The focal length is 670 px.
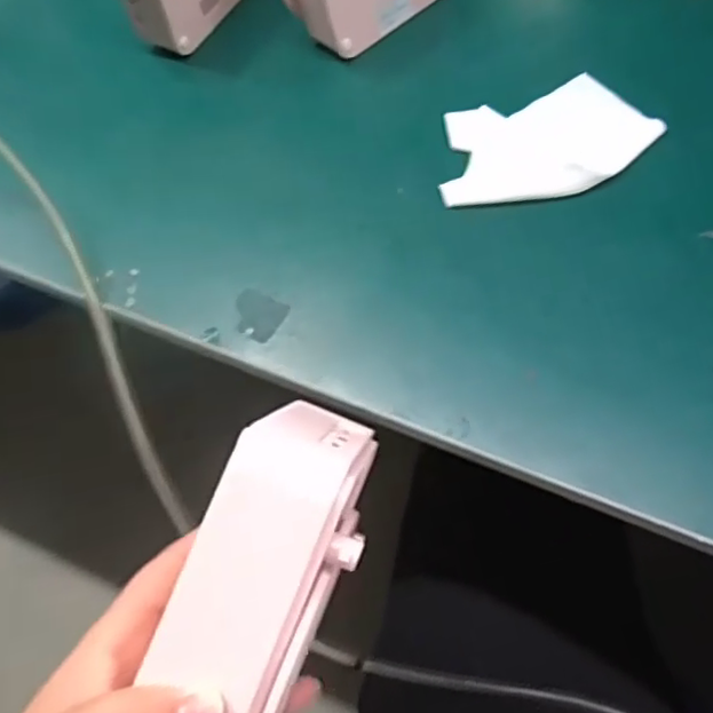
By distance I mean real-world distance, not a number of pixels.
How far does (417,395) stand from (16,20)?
53.8cm

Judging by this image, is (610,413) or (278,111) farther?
(278,111)

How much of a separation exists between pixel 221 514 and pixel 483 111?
33.8 centimetres

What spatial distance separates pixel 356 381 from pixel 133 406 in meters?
0.136

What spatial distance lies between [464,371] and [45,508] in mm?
1471

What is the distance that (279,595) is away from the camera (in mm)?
271

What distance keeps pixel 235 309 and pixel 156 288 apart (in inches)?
2.26

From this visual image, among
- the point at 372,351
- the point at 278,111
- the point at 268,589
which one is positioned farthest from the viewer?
the point at 278,111

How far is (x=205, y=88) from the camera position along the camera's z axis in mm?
551

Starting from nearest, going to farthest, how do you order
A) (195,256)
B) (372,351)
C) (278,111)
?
1. (372,351)
2. (195,256)
3. (278,111)

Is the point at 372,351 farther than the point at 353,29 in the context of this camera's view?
No

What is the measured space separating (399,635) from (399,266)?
296 millimetres

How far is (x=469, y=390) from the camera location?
38.9 cm

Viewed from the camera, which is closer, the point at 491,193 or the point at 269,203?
the point at 491,193

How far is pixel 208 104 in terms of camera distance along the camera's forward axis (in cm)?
54.2

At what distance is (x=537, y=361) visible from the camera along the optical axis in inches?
15.10

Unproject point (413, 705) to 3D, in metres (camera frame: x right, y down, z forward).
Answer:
(0.048, 0.249, 0.547)

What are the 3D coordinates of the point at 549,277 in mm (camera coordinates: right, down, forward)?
(120, -49, 400)

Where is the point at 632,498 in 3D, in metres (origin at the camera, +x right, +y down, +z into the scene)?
(0.143, 0.072, 0.345)

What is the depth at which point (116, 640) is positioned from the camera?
0.321 m

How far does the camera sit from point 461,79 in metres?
0.506

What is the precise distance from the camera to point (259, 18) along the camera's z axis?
0.570 m

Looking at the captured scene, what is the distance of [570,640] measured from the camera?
50.2 cm
